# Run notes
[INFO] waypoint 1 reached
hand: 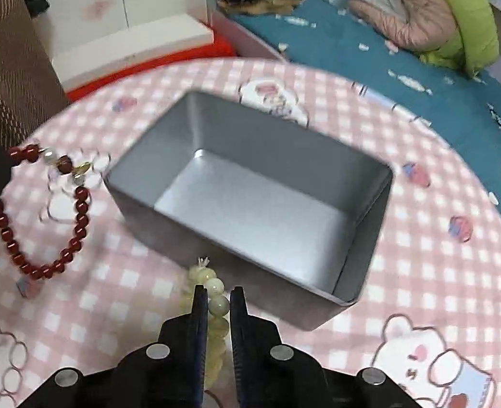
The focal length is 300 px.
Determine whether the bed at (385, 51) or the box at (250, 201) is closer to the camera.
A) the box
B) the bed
A)
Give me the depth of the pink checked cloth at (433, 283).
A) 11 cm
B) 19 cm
B)
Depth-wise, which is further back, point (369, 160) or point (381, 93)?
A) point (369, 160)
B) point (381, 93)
B)
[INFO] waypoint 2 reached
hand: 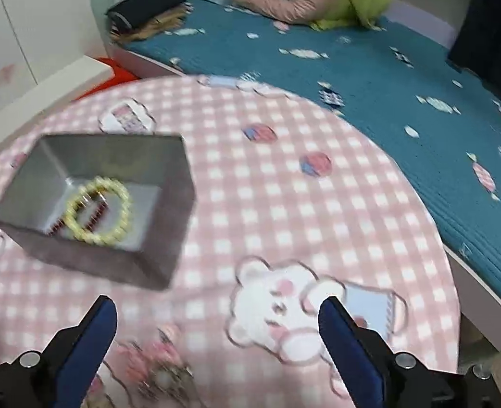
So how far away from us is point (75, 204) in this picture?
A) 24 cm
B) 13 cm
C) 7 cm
A)
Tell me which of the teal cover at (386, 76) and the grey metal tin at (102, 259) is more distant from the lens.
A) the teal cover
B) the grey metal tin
A)
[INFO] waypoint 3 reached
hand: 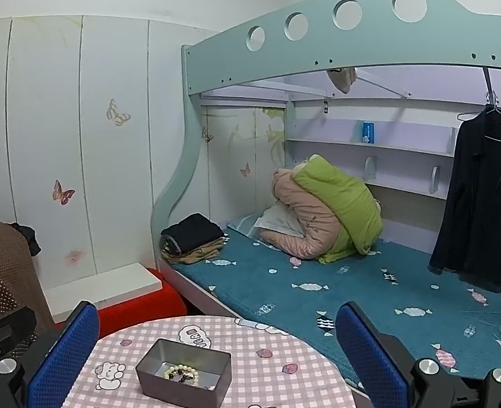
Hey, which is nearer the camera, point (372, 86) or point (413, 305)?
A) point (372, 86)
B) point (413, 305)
B)
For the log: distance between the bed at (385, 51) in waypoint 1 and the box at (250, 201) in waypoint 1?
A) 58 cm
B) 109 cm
B)
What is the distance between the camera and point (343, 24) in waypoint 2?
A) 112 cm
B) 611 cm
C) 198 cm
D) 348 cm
A)
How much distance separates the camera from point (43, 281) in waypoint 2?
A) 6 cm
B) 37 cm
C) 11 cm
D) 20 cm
D)
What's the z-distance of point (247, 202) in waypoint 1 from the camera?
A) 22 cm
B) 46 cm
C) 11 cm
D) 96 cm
A)
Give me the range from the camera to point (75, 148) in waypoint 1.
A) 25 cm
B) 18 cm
A)
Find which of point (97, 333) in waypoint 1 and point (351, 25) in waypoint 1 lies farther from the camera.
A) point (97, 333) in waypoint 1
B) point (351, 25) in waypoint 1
B)
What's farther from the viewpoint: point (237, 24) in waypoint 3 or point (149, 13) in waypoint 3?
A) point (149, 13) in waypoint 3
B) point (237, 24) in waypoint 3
B)
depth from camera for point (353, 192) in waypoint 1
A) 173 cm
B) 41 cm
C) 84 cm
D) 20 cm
D)
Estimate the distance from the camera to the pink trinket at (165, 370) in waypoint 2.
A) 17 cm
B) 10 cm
A)
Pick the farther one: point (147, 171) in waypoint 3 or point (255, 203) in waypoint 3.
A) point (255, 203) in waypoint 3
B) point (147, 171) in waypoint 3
A)
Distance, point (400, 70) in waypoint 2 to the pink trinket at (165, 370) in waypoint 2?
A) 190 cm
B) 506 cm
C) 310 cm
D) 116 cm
D)
